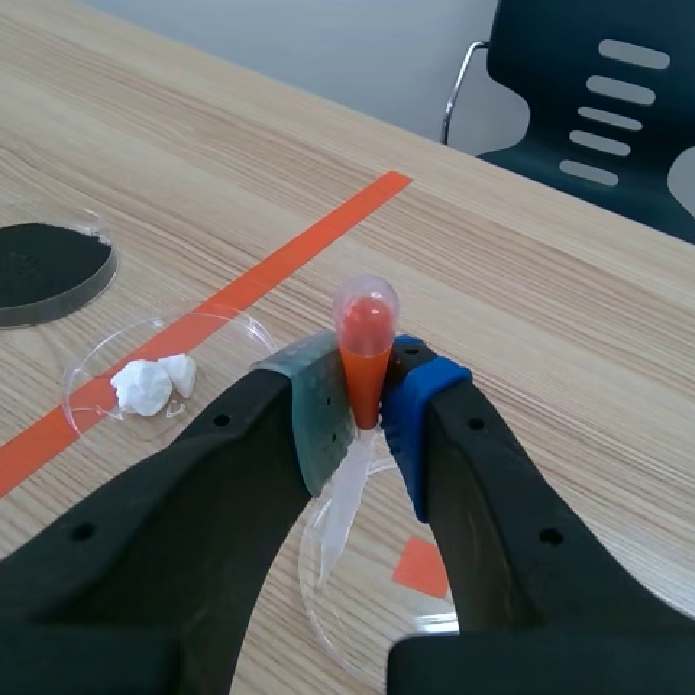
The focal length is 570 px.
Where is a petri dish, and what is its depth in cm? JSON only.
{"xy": [226, 340], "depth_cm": 27.9}
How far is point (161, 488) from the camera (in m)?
0.067
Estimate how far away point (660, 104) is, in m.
0.861
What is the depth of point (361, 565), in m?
0.211
